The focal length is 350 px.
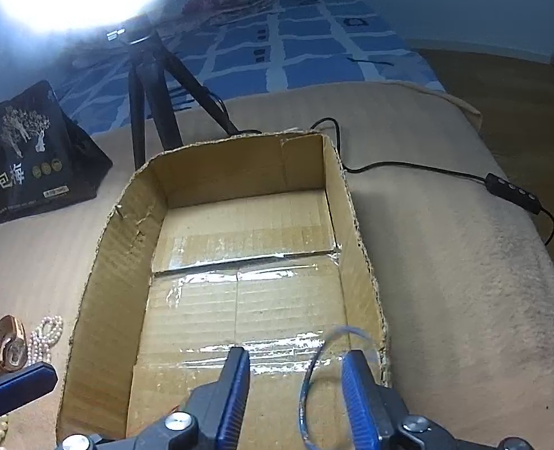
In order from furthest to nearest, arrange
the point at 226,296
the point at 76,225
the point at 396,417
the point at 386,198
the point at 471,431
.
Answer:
the point at 76,225, the point at 386,198, the point at 226,296, the point at 471,431, the point at 396,417

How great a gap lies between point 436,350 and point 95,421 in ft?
0.74

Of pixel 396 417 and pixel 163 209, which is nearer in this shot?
pixel 396 417

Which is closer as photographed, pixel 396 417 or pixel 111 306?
pixel 396 417

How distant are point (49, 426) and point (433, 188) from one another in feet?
1.32

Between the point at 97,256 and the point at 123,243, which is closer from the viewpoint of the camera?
the point at 97,256

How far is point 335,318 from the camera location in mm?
227

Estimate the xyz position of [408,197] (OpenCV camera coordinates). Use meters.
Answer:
(0.120, -0.027, 0.300)

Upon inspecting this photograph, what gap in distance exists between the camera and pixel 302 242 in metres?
0.28

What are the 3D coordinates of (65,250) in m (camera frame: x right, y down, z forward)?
(-0.237, 0.022, 0.334)

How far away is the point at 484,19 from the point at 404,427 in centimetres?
184.0

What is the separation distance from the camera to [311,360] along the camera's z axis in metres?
0.21

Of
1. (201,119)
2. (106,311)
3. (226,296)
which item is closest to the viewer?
(106,311)

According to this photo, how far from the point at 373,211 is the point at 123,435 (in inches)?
10.47

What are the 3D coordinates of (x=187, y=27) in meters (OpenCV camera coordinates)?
(-0.276, -0.610, 0.910)

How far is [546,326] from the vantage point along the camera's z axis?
0.639ft

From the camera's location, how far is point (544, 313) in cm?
20.3

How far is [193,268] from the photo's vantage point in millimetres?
275

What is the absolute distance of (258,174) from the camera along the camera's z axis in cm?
30.8

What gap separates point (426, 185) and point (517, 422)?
0.22 m

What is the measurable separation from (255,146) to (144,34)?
0.15m

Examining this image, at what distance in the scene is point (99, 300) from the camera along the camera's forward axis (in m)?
0.21

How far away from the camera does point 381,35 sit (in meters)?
0.67
